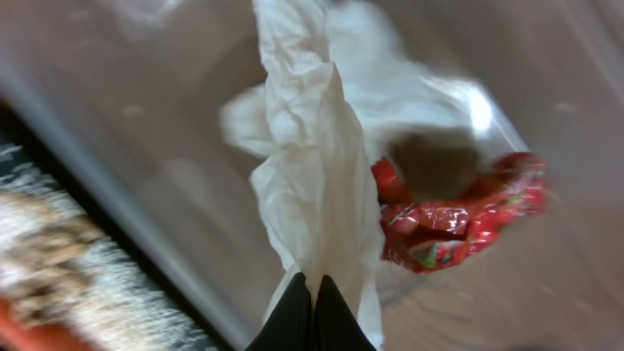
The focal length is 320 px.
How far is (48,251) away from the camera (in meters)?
0.221

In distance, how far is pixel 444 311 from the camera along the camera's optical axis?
231mm

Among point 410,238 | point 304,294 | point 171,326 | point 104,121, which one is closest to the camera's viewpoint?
point 304,294

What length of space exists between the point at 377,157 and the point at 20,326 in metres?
0.281

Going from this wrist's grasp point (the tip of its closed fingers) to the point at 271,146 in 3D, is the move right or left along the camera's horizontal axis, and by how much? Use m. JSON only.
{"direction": "left", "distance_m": 0.027}

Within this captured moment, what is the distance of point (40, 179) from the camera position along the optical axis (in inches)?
8.76

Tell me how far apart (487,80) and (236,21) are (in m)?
0.165

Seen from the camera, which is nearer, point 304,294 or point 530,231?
point 304,294

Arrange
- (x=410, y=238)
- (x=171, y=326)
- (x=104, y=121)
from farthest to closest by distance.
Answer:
(x=171, y=326) > (x=104, y=121) > (x=410, y=238)

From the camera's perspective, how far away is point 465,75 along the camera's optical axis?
200 mm

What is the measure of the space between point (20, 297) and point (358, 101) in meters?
0.277

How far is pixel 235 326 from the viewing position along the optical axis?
239mm

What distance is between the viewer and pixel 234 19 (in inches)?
7.95

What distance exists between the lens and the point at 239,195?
0.222 meters

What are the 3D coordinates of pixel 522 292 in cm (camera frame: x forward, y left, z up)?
(22.6, -15.0, -8.4)

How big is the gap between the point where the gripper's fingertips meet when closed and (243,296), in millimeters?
160

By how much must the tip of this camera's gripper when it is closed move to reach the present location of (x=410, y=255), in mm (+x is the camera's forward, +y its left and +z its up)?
(80, -55, -10)

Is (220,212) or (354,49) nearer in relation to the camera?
(354,49)

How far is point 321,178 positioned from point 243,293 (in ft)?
0.526

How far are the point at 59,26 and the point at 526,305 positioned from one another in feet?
1.237

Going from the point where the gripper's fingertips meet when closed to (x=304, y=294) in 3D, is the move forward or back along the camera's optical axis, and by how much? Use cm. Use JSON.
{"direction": "back", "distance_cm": 1.8}

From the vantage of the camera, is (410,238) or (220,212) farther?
(220,212)

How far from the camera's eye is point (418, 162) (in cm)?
21.2

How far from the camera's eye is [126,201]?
0.741ft

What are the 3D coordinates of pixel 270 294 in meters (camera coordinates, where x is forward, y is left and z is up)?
(0.235, 0.032, -0.088)

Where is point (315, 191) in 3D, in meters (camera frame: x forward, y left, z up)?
(0.111, -0.001, -0.005)

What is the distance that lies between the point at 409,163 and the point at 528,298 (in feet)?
0.441
